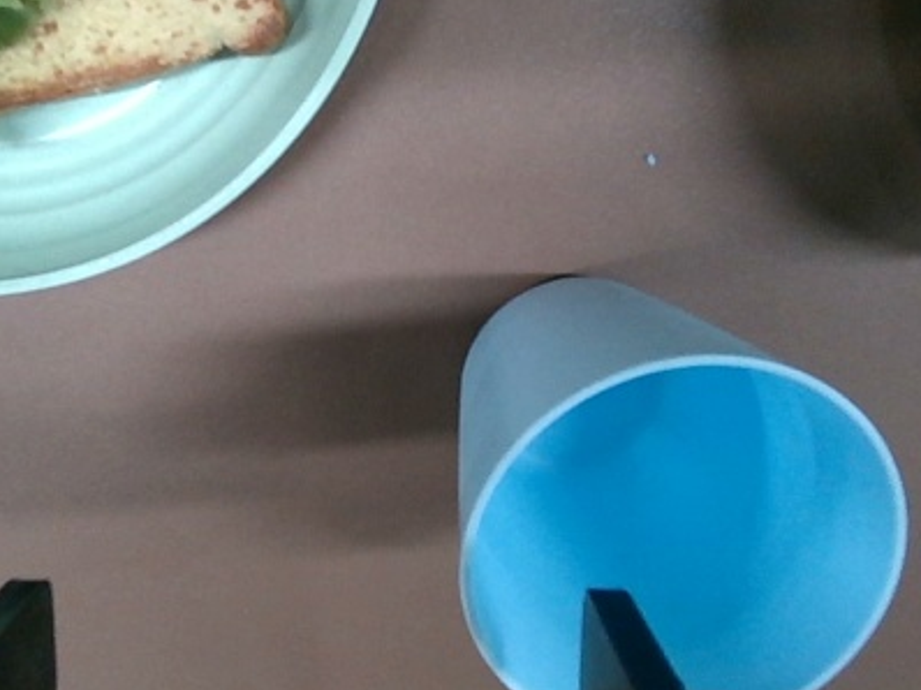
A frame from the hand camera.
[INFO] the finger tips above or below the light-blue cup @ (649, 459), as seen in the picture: below
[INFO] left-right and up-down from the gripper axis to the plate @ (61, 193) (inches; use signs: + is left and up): (2.5, 3.2)
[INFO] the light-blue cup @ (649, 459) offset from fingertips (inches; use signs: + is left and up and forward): (-3.2, 0.6, 2.6)
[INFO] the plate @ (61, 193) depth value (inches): 8.2
